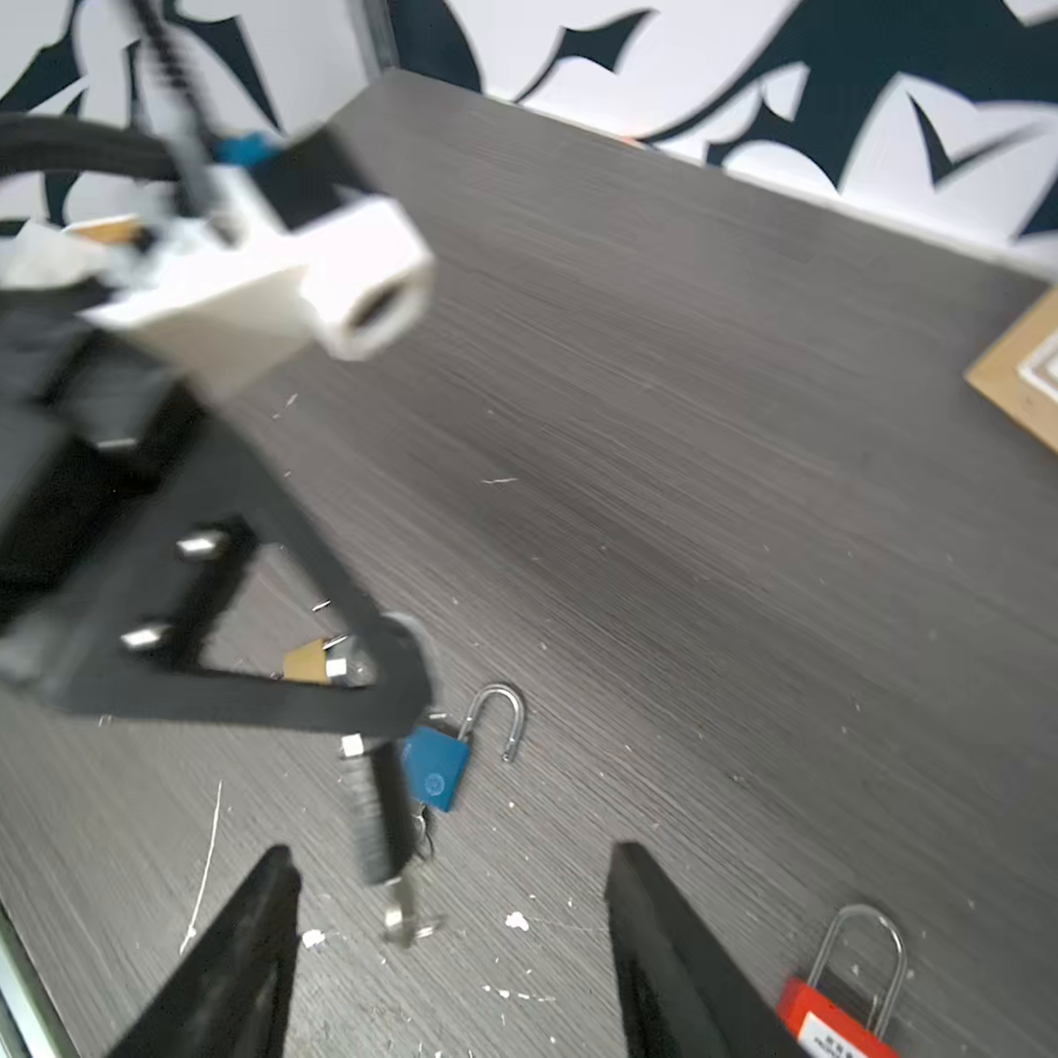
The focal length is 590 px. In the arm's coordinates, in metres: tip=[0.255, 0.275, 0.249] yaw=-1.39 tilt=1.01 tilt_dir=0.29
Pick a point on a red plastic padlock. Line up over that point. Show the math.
Red plastic padlock: at (827, 1012)
Spot straight below the gripper: (532, 900)
Gap right in the picture ≈ 0.119 m
Gap up in the picture ≈ -0.039 m
Picture right, in the arm's axes = (cos(yaw), sin(yaw)) = (cos(-1.39), sin(-1.39)) = (0.180, -0.984)
Picture up, in the arm's axes = (-sin(yaw), cos(yaw)) = (0.984, 0.180)
Move = gap right · picture right + gap up · picture up = 0.119 · (0.180, -0.984) + (-0.039) · (0.984, 0.180) = (-0.017, -0.124) m
Target = tip + move = (0.255, 0.275) + (-0.017, -0.124) = (0.238, 0.151) m
Length of the move = √((-0.017)² + (-0.124)²) = 0.125 m
Lined up before the move (within 0.02 m)? 0.125 ≥ 0.02, so no
